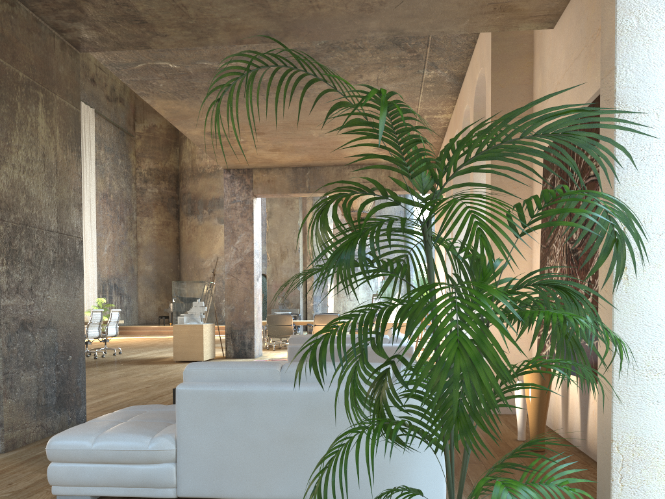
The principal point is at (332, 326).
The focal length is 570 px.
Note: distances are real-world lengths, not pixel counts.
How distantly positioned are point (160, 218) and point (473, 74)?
22.4 meters

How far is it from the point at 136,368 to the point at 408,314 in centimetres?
901

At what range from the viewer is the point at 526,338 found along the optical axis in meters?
5.34

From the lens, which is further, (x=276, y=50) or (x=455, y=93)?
(x=455, y=93)

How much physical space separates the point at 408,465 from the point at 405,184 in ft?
4.82

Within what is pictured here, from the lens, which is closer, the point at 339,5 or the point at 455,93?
the point at 339,5

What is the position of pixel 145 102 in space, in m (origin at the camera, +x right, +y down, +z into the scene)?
(-8.48, -10.16, 25.93)

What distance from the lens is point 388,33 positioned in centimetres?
469

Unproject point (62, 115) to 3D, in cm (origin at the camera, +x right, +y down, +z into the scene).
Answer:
(-224, -175, 473)

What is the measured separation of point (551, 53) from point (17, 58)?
4137 mm

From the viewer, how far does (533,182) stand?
5269 mm

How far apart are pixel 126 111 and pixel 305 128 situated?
1913 centimetres

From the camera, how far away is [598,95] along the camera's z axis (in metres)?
3.65

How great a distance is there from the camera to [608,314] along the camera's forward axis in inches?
98.7

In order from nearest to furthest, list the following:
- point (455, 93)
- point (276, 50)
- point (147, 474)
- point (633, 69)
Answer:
1. point (633, 69)
2. point (147, 474)
3. point (276, 50)
4. point (455, 93)

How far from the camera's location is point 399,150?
1658 millimetres

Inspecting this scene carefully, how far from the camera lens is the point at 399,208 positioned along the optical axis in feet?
57.9

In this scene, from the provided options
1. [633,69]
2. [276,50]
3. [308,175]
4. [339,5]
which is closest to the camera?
[633,69]

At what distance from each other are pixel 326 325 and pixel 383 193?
536 millimetres

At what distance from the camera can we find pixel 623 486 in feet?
8.15

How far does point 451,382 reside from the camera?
5.30 feet

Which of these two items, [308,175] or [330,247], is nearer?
[330,247]

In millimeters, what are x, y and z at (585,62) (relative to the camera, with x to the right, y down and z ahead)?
(1723, -1798, 3888)
